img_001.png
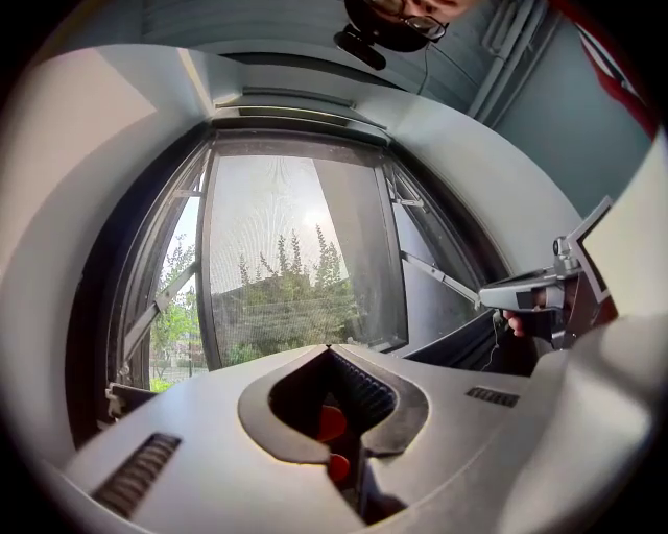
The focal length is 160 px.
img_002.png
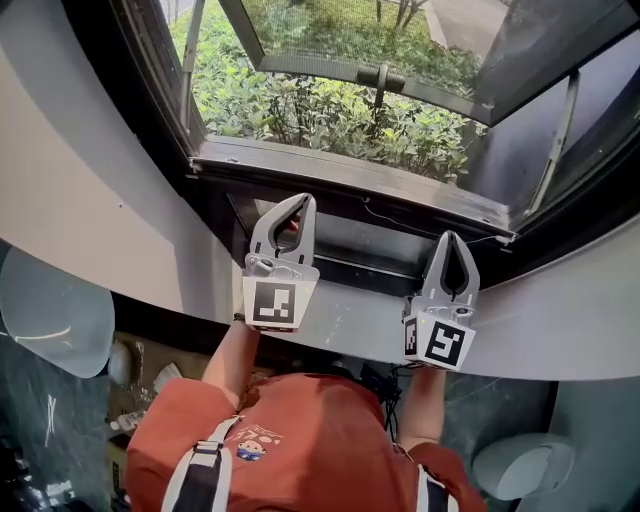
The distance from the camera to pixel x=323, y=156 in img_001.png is 54cm.
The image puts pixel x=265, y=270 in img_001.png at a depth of 46cm.
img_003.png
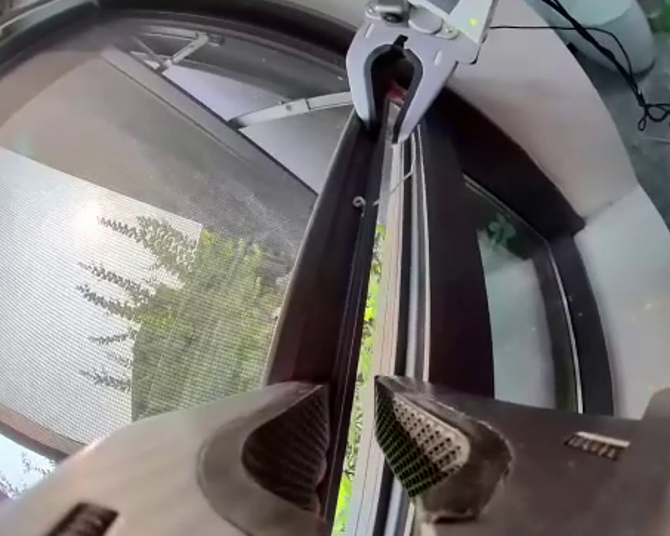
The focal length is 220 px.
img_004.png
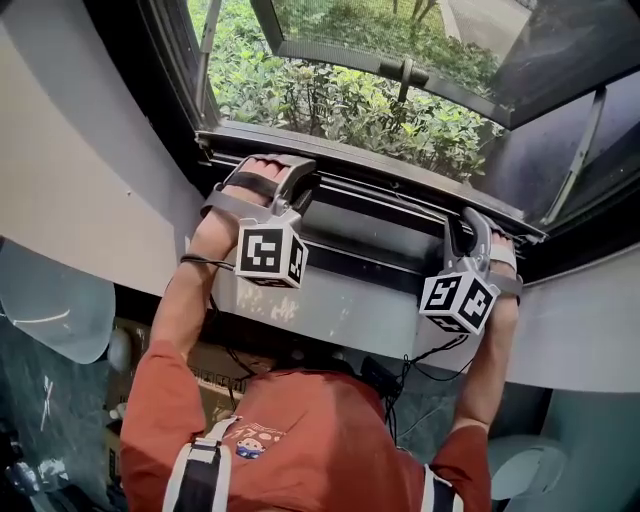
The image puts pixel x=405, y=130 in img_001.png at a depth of 50cm.
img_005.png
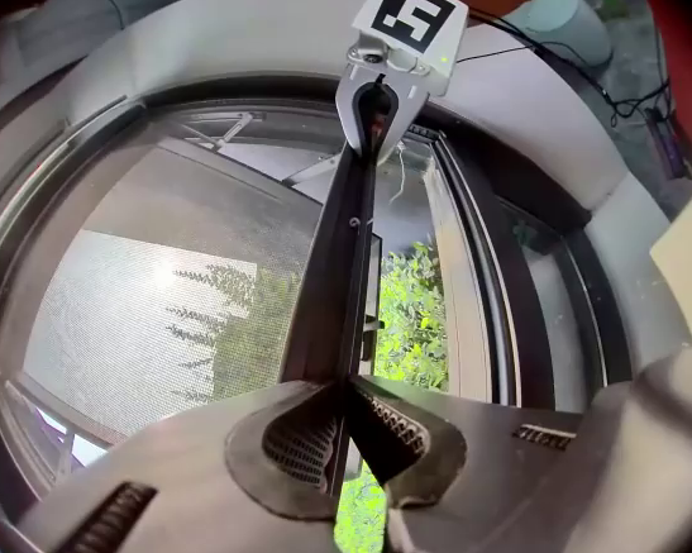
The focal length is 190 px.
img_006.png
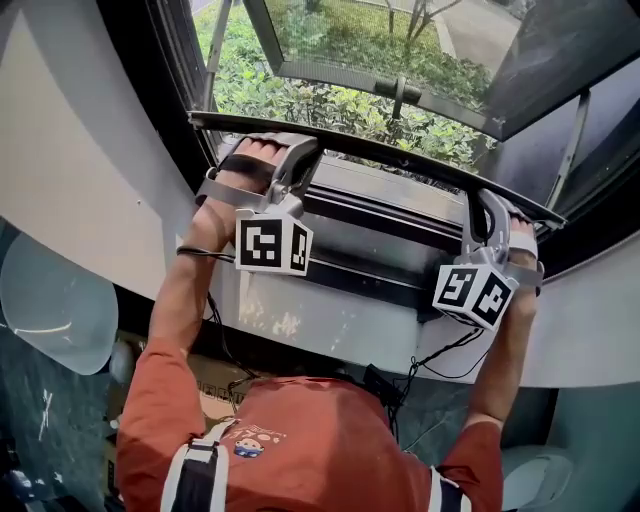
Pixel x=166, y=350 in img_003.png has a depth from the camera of 33cm.
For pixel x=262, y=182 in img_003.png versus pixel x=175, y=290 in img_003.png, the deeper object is pixel x=262, y=182 in img_003.png.
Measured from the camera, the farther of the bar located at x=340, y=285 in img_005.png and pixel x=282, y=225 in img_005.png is pixel x=282, y=225 in img_005.png.
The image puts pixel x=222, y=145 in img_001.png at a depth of 39cm.
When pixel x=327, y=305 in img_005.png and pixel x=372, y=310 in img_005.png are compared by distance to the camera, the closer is pixel x=327, y=305 in img_005.png.
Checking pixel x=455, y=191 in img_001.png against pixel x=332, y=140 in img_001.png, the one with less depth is pixel x=455, y=191 in img_001.png.
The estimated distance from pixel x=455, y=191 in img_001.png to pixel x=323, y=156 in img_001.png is 48cm.
